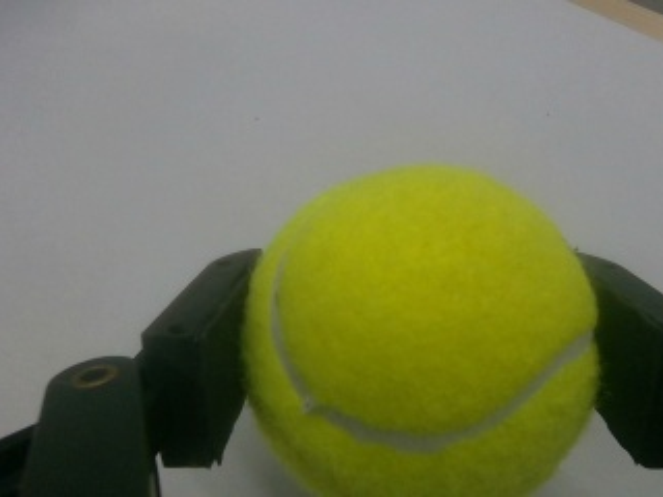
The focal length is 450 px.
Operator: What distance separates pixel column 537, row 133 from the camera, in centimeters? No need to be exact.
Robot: 21 centimeters
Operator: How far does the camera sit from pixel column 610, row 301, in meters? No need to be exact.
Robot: 0.08 meters
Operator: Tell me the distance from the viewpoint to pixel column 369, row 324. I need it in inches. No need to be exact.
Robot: 3 inches
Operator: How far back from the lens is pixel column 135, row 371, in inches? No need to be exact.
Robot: 3 inches
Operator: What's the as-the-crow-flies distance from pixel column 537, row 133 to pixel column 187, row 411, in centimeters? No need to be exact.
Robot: 20 centimeters
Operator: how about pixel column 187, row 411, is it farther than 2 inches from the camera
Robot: yes
